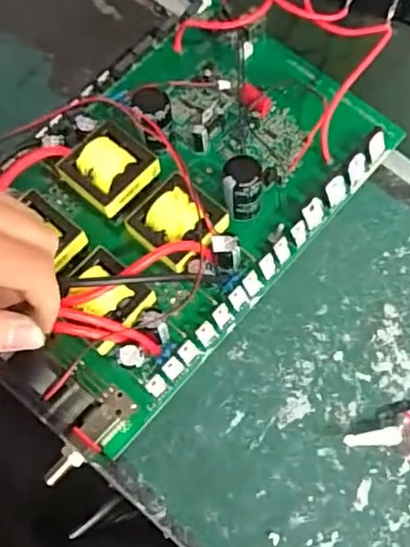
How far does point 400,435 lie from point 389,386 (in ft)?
0.117

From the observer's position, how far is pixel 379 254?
389 mm

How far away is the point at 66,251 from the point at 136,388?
0.303ft

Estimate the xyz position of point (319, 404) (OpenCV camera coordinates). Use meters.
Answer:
(0.071, 0.081, 0.361)

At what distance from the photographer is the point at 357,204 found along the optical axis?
400 millimetres

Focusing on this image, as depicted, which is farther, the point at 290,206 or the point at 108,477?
the point at 290,206

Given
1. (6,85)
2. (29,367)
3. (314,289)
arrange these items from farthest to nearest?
(6,85) → (314,289) → (29,367)

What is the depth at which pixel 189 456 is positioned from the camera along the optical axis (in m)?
0.355

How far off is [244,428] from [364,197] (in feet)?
0.572

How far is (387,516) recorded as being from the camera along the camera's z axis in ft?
1.103

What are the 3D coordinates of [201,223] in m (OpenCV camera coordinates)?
(-0.001, -0.029, 0.360)

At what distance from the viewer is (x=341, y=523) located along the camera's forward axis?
0.337 metres

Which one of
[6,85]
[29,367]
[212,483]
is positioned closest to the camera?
[29,367]

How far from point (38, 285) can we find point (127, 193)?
111 millimetres

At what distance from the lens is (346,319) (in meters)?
0.376

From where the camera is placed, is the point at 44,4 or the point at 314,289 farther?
the point at 44,4

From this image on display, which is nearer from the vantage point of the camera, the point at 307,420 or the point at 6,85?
the point at 307,420

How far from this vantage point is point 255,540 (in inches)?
13.24

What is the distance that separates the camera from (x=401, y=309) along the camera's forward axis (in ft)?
1.233

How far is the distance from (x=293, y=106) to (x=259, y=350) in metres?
0.177

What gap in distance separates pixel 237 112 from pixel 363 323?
0.174 m

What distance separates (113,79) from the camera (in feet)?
1.416

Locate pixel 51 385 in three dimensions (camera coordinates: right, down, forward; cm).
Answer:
(-7.8, 5.8, 31.0)
